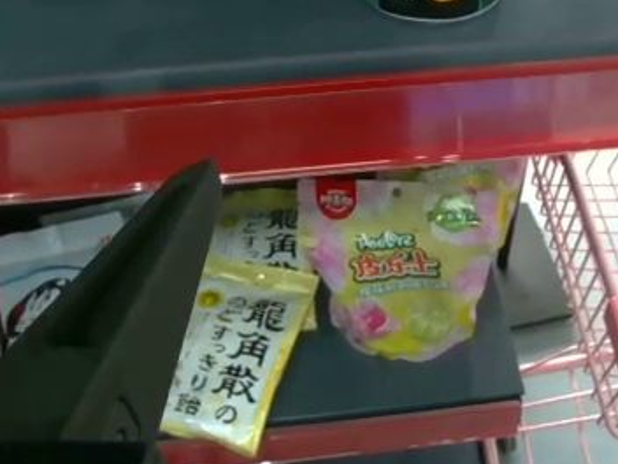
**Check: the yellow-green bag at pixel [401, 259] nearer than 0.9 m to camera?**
yes

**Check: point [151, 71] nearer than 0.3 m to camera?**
yes

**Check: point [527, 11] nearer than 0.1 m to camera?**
no

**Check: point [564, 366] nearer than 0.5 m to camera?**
no

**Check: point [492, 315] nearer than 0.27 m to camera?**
no

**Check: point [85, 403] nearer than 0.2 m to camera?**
yes

